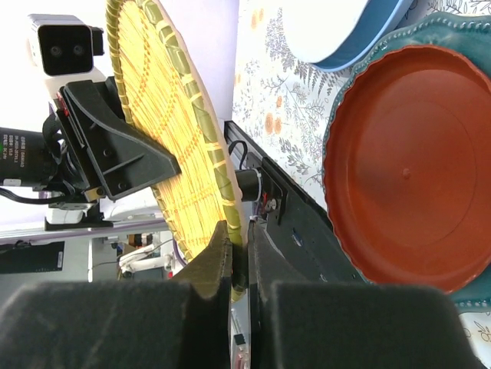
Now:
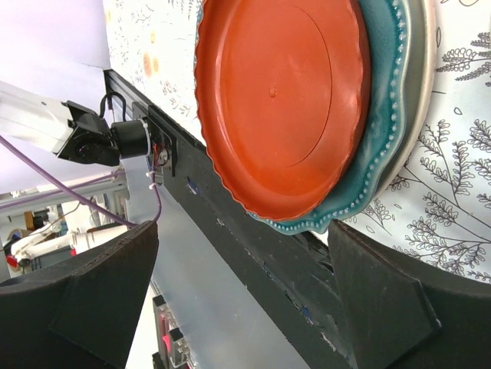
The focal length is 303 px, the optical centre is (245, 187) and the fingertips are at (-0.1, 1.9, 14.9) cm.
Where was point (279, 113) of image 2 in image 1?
[411, 194]
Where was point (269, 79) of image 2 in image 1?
[404, 162]
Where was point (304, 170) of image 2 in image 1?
[433, 252]
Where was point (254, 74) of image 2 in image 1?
[387, 155]
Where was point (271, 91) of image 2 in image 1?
[405, 173]
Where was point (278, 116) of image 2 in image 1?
[409, 196]
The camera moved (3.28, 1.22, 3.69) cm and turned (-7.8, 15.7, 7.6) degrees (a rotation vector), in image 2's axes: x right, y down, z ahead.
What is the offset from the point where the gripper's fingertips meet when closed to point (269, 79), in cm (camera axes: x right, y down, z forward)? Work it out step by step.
In image 1: (404, 162)
Lens distortion: small
Without the rotation = (404, 162) rotated by (7.8, -15.7, -7.6) degrees = (305, 110)
Parallax in x = 305 - 269 = 36 px
Pixels from centre = 305 - 245 = 60 px
Depth = (focal length * move right - pixels from centre * move ahead) / parallax = (303 * 3.28 - 60 * 3.69) / 36 = (993.84 - 221.4) / 36 = 772.44 / 36 = 21.5 cm
Right of the camera = (x - centre x) * depth / focal length = (269 - 245) * 21.5 / 303 = 1.7 cm
Down from the camera = (y - centre y) * depth / focal length = (79 - 187) * 21.5 / 303 = -7.7 cm
Offset = (right, down, depth) - fingertips = (1.7, -7.7, 21.5) - (-0.1, 1.9, 14.9) = (1.8, -9.6, 6.6) cm
Is that point where the fingertips would close? no
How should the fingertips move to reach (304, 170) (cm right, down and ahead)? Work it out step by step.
In image 1: (433, 252)
Lens distortion: small, but the point shifts too little to triangulate reliably
Estimated depth ≈ 19.7 cm
Right of the camera = (x - centre x) * depth / focal length = (304 - 245) * 19.7 / 303 = 3.8 cm
Down from the camera = (y - centre y) * depth / focal length = (170 - 187) * 19.7 / 303 = -1.1 cm
Offset = (right, down, depth) - fingertips = (3.8, -1.1, 19.7) - (-0.1, 1.9, 14.9) = (3.9, -3.0, 4.8) cm
Is that point where the fingertips would close? no
